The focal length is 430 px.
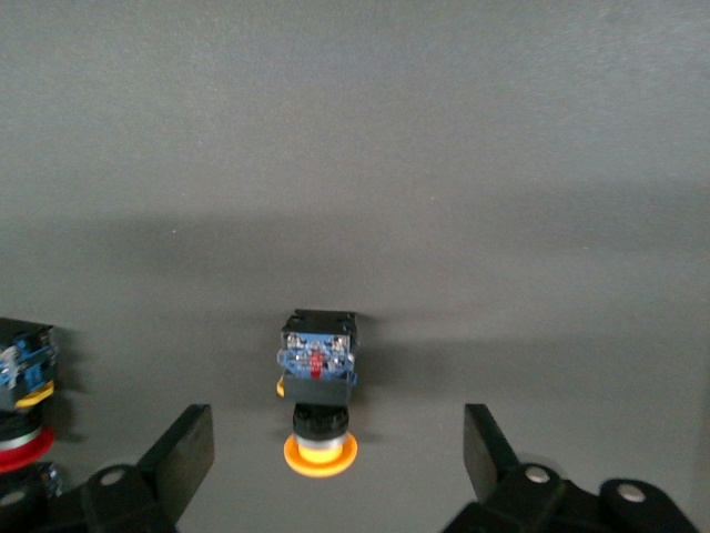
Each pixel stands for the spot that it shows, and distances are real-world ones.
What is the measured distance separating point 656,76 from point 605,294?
0.330 feet

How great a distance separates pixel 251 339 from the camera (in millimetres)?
239

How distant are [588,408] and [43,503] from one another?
240 mm

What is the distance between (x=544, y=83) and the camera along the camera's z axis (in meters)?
0.188

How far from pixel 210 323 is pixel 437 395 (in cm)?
13.3

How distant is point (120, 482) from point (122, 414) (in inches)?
7.28

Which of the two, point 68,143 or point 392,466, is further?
point 392,466

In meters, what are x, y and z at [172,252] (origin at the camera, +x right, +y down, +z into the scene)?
(-0.099, -0.008, 0.227)

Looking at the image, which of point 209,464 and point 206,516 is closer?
point 209,464

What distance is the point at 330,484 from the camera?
26.4cm

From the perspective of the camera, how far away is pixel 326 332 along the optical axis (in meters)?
0.207

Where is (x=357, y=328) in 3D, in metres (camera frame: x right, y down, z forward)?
(0.000, 0.032, 0.231)

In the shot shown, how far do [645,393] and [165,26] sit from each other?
0.301m

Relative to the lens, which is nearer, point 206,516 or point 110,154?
point 110,154

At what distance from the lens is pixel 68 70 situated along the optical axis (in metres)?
0.204

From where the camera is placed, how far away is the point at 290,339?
0.205 metres

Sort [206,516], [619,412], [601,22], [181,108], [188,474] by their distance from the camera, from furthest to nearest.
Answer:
[206,516]
[619,412]
[181,108]
[601,22]
[188,474]

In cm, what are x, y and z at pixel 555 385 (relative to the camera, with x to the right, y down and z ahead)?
(10.6, 6.3, 23.0)

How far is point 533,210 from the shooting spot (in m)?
0.204

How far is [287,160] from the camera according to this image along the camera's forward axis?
208 mm

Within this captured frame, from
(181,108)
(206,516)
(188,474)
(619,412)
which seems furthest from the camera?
(206,516)

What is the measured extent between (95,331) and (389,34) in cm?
22.4

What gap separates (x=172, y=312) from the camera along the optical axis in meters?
0.238
